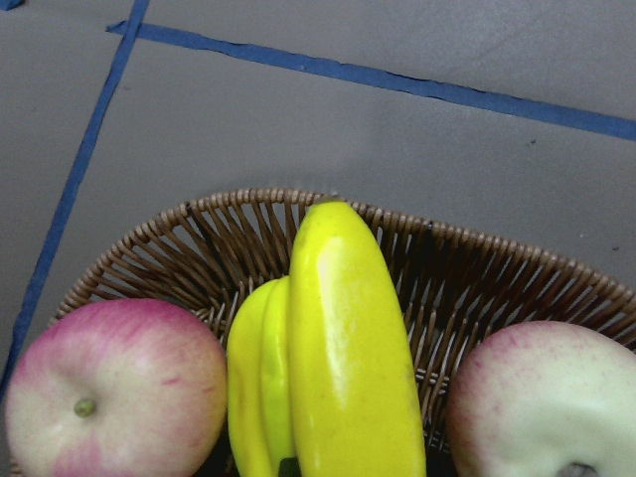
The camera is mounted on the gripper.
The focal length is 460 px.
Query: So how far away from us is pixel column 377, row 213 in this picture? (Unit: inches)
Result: 7.6 inches
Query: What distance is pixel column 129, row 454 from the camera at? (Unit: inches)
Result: 6.1 inches
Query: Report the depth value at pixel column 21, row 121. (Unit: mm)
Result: 286 millimeters
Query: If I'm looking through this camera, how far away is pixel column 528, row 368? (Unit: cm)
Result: 15.2 centimeters
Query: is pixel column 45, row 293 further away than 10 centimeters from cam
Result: Yes
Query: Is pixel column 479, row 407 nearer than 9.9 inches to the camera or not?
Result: Yes
